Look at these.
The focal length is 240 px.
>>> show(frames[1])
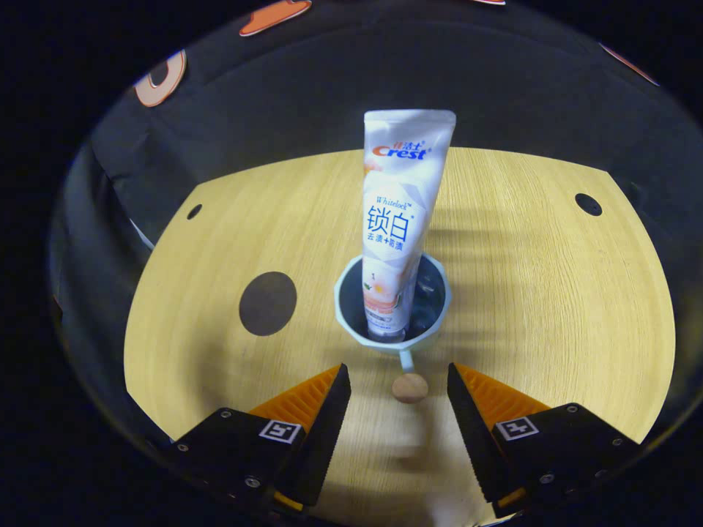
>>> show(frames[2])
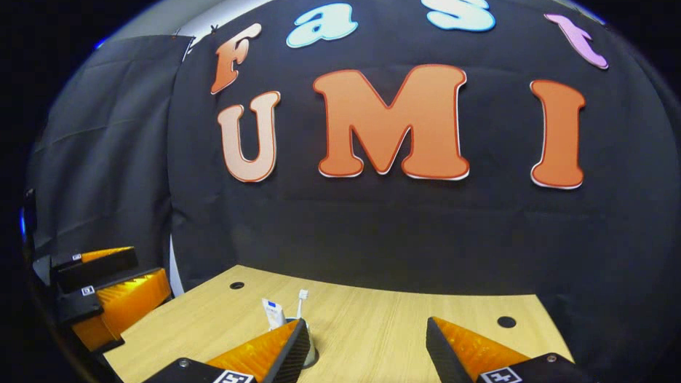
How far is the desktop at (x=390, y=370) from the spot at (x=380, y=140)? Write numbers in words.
Fifty-three centimetres.
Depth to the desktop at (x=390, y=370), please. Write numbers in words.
Twenty-seven centimetres.
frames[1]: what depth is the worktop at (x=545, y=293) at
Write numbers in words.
Eighteen centimetres.
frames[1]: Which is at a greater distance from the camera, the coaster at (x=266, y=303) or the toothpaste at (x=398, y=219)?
The coaster.
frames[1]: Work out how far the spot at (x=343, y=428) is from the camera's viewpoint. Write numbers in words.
Eighteen centimetres.
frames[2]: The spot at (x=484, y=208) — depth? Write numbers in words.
Forty-four centimetres.
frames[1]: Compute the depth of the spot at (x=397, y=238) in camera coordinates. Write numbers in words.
Eleven centimetres.
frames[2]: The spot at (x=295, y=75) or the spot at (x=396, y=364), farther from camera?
The spot at (x=295, y=75).
